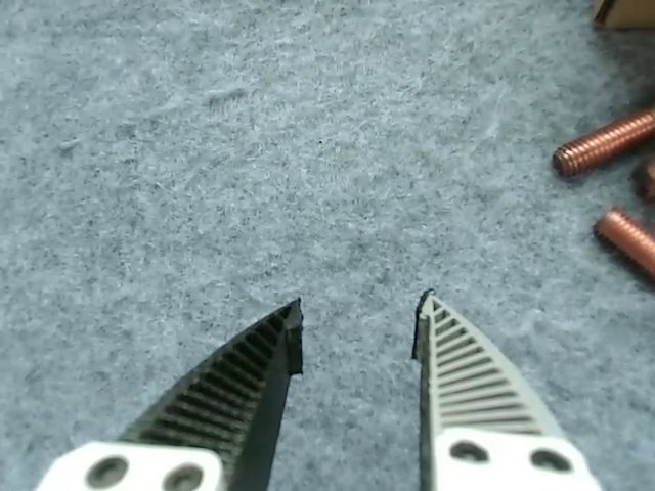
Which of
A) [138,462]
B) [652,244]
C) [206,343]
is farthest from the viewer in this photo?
[206,343]

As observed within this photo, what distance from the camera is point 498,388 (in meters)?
0.092

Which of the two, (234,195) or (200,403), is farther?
(234,195)

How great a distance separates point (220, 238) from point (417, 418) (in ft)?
0.282

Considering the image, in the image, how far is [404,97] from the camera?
15.5 cm

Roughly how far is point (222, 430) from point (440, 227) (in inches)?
3.57

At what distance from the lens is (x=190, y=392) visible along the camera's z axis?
0.306ft

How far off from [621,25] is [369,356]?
0.128m

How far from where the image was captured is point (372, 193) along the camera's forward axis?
0.151 metres

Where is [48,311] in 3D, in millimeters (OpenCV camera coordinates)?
(-100, 24, 166)

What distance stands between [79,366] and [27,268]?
0.043 m

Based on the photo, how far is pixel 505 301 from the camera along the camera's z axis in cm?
13.8

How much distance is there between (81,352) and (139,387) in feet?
0.085

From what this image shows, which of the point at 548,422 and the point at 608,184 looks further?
the point at 608,184

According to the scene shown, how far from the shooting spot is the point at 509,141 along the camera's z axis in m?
0.146

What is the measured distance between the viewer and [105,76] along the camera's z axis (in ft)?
0.589

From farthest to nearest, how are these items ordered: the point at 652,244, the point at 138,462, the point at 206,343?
the point at 206,343, the point at 652,244, the point at 138,462

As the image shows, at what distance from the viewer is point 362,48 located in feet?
0.528

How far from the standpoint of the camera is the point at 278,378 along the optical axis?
4.35 inches

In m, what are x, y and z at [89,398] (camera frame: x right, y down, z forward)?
(-0.081, 0.052, 0.158)

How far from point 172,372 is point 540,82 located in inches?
6.00

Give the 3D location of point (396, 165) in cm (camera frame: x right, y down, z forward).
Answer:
(2.3, -2.6, 15.1)

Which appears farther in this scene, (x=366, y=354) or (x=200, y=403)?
(x=366, y=354)
